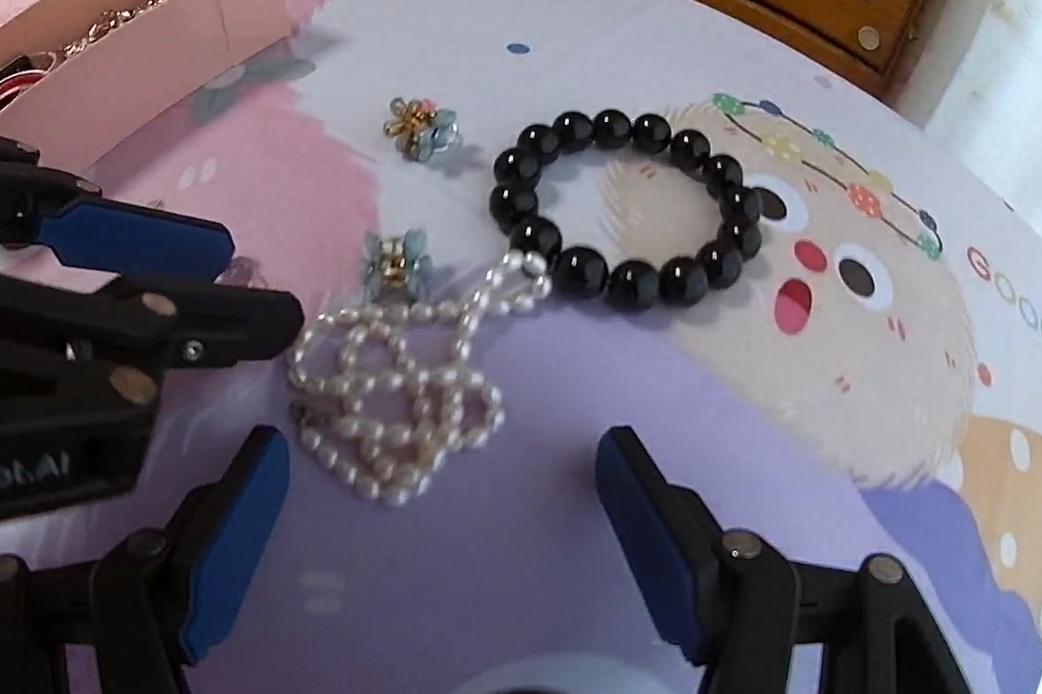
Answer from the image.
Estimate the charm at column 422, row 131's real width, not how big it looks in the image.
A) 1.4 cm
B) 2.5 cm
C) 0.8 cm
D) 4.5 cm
B
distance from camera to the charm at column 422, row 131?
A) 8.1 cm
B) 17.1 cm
B
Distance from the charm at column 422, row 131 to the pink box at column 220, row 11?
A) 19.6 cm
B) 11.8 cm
B
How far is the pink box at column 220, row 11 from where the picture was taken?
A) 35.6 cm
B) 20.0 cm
B
